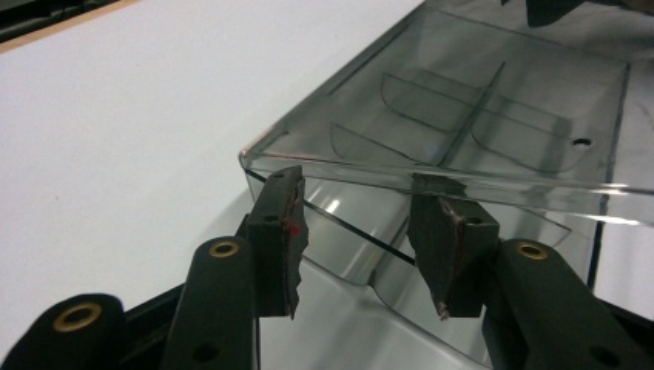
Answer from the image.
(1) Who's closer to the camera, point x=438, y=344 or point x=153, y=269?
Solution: point x=438, y=344
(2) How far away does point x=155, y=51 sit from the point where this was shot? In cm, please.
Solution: 28.1 centimetres
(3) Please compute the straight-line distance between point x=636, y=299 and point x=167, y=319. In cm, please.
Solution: 18.6 centimetres
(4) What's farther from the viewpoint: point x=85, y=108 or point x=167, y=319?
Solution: point x=85, y=108
